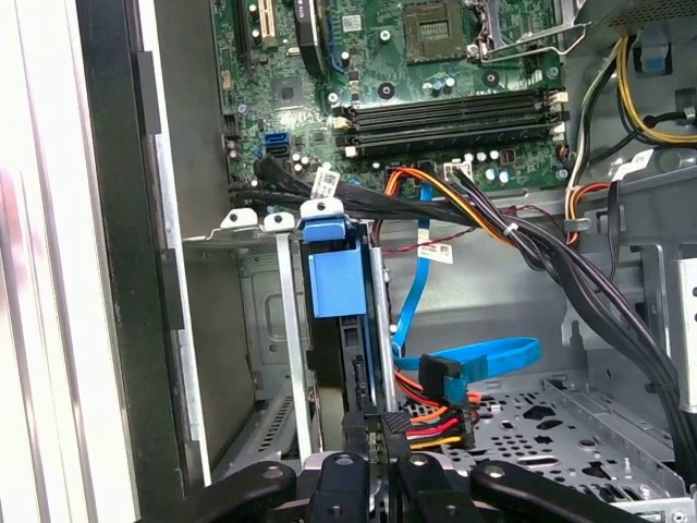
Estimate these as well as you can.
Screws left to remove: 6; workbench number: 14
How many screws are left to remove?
6 screws
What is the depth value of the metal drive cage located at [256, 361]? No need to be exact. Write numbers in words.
thirty-four centimetres
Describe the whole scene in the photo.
The photo looks into an open desktop computer case, with a circuit board at the top and a bundle of cables crossing the middle. Below the cables is a metal bay holding a part with a blue plastic piece on it. A black gripper reaches in from the bottom edge.
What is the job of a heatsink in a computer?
A heatsink draws heat away from a hot part, such as a processor, to keep it cool.
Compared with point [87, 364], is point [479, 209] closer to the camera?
yes
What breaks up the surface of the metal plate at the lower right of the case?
Many punched holes
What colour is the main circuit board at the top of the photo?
The circuit board is green.
